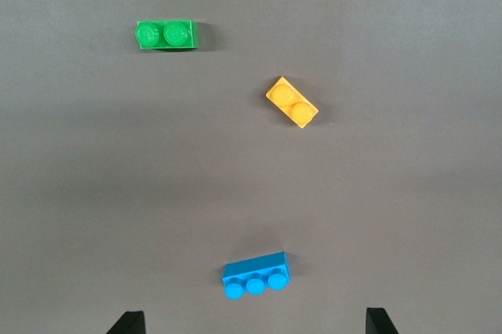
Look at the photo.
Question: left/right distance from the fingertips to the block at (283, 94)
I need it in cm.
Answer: Right by 1.3 cm

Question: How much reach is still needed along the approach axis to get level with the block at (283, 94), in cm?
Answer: Approx. 30.3 cm

